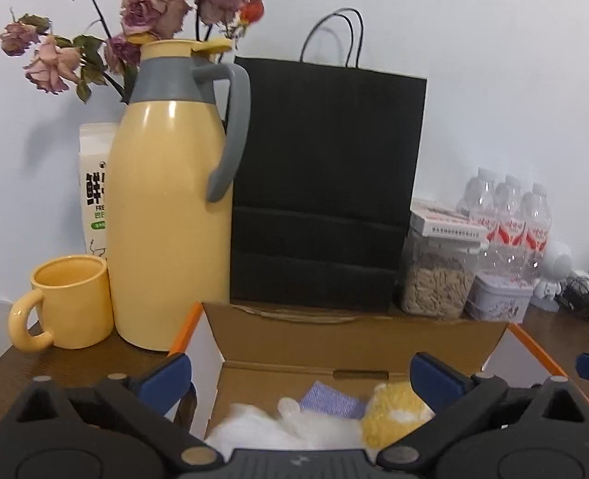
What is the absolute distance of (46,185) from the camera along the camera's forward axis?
543mm

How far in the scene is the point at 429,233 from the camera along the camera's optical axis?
397mm

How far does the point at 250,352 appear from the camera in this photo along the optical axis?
317mm

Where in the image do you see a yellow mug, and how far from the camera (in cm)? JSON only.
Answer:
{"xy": [68, 302], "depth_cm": 29.1}

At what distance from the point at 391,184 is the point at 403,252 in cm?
10.8

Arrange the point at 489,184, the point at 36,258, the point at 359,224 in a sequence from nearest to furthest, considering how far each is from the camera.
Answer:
the point at 359,224 < the point at 489,184 < the point at 36,258

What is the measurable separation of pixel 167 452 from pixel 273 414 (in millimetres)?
232

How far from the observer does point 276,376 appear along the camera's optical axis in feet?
1.02

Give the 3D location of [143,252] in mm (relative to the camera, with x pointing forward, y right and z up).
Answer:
(301, -142, -10)

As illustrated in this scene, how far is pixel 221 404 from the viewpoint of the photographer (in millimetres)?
266

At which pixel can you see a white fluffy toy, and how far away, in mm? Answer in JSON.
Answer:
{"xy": [267, 428], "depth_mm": 198}

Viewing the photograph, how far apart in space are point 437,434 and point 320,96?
416 millimetres

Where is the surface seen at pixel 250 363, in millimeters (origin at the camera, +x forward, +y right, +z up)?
(319, -43, -120)

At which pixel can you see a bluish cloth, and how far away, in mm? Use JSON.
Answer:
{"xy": [331, 398], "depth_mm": 283}

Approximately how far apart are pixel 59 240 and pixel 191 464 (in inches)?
27.17

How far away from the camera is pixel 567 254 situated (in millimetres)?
502

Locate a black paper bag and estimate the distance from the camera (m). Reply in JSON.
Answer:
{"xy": [326, 184], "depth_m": 0.437}

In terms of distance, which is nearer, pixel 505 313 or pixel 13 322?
pixel 13 322

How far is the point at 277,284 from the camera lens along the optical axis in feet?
1.53

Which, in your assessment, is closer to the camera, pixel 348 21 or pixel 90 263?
pixel 90 263

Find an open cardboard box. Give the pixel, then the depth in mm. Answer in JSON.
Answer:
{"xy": [350, 336], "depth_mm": 312}

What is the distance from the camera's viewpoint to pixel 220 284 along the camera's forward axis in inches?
13.80

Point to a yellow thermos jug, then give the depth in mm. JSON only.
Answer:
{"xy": [170, 221], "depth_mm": 298}
